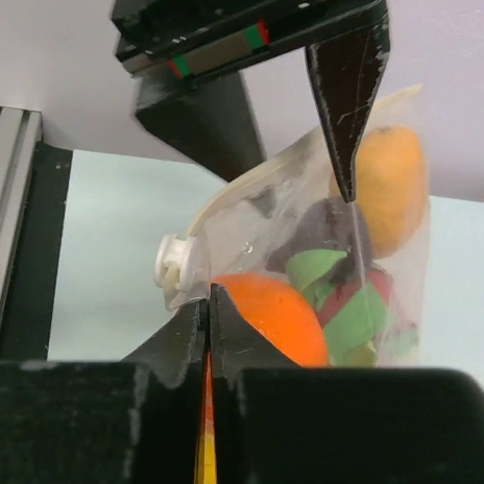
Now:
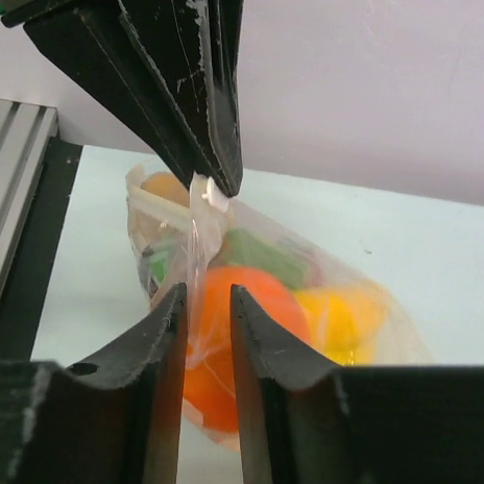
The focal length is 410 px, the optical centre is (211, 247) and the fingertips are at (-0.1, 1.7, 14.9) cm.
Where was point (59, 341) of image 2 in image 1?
[74, 350]
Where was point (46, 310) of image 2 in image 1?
[55, 320]
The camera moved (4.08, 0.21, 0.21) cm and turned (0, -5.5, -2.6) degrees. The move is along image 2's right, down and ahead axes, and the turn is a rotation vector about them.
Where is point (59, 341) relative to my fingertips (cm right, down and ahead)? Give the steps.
Match in image 1: (74, 350)
Lens distortion: small
Without the rotation = (74, 350) rotated by (0, 5.5, 2.6) degrees = (112, 342)
Shift in x = 112 - 59 = 53 px
Pixels from centre = 112 - 211 = -99 px
Depth = (focal length × move right - pixels from centre × move ahead) / shift = (410 × 4.08 - (-99) × 0.21) / 53 = (1672.8 - (-20.79)) / 53 = 1693.59 / 53 = 32.0 cm
Right of the camera = (x - centre x) × depth / focal length = (59 - 211) × 32.0 / 410 = -11.9 cm
Down from the camera = (y - centre y) × depth / focal length = (341 - 247) × 32.0 / 410 = 7.3 cm
From the fingertips = (right, down, depth) - fingertips = (-11.9, 7.3, 32.0) - (-0.1, 1.7, 14.9) = (-11.8, 5.6, 17.1) cm
Between the fingers? no
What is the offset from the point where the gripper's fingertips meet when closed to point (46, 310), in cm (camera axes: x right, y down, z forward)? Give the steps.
Match in image 1: (55, 320)
Lens distortion: small
Without the rotation = (55, 320) rotated by (0, 5.5, 2.6) degrees = (96, 312)
Shift in x = 96 - 46 = 50 px
Pixels from centre = 96 - 211 = -115 px
Depth = (focal length × move right - pixels from centre × move ahead) / shift = (410 × 4.08 - (-115) × 0.21) / 50 = (1672.8 - (-24.15)) / 50 = 1696.95 / 50 = 33.9 cm
Right of the camera = (x - centre x) × depth / focal length = (46 - 211) × 33.9 / 410 = -13.6 cm
Down from the camera = (y - centre y) × depth / focal length = (310 - 247) × 33.9 / 410 = 5.2 cm
From the fingertips = (right, down, depth) - fingertips = (-13.6, 5.2, 33.9) - (-0.1, 1.7, 14.9) = (-13.5, 3.5, 19.0) cm
Between the fingers? no
